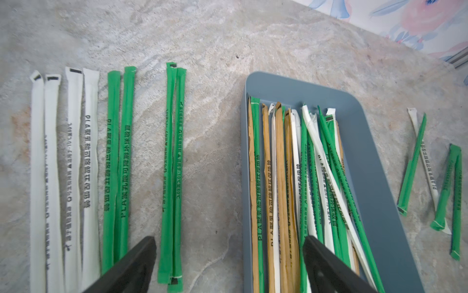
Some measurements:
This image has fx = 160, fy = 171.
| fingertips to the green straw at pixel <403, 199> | 31 cm |
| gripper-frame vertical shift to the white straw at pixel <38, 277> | Down by 5 cm |
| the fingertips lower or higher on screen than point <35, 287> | Higher |
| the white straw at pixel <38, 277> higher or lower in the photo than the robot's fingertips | Lower |
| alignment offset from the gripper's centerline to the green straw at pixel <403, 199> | Right by 27 cm, down by 9 cm |
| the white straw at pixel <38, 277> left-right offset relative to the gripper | Left by 15 cm |
